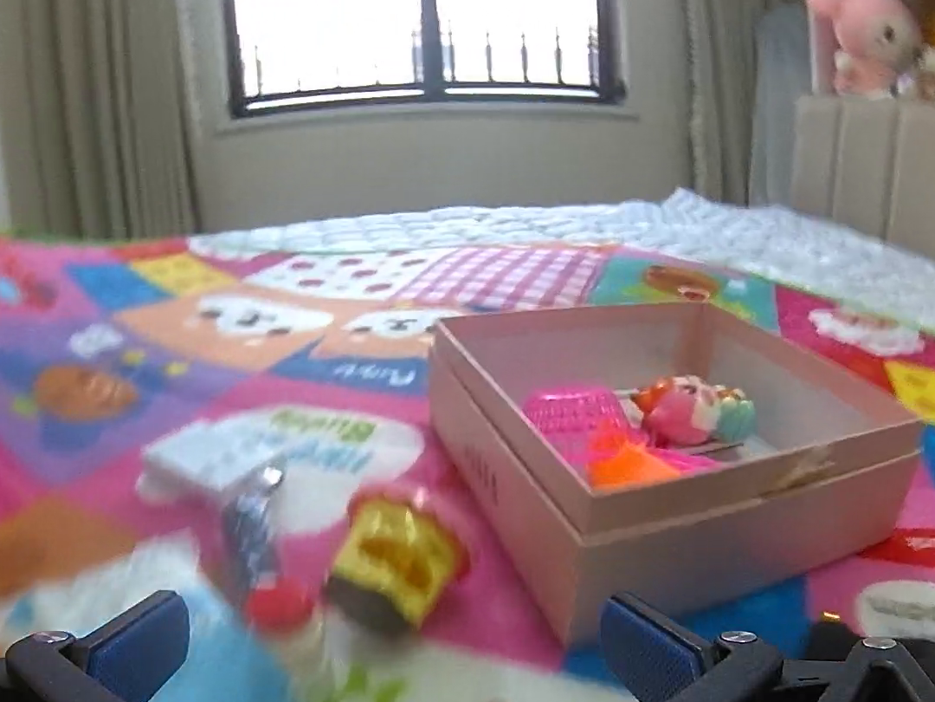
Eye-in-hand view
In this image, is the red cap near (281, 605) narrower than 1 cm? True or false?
false
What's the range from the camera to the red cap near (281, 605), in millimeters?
204 mm
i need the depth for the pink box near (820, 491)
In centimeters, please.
22.5 cm
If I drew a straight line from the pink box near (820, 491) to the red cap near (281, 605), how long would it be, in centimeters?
21.5 cm
